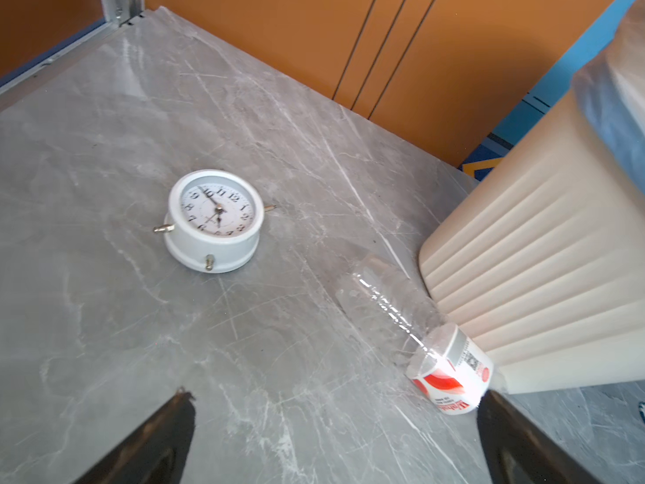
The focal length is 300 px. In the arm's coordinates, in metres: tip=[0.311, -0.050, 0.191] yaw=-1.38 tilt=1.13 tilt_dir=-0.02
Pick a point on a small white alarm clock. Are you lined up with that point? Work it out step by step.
Small white alarm clock: at (216, 219)
Where the gripper would land, going straight down: (239, 445)
Error right in the picture ≈ -0.055 m
Error up in the picture ≈ 0.158 m
Picture right, in the arm's axes = (cos(yaw), sin(yaw)) = (cos(-1.38), sin(-1.38)) = (0.190, -0.982)
Picture up, in the arm's axes = (-sin(yaw), cos(yaw)) = (0.982, 0.190)
Move = error right * picture right + error up * picture up = -0.055 * (0.190, -0.982) + 0.158 * (0.982, 0.190) = (0.145, 0.084) m
Target = tip + move = (0.311, -0.050) + (0.145, 0.084) = (0.456, 0.034) m
Distance to move = sqrt(0.145^2 + 0.084^2) = 0.168 m
Lined up (within 0.02 m)? 0.168 >= 0.02, so no
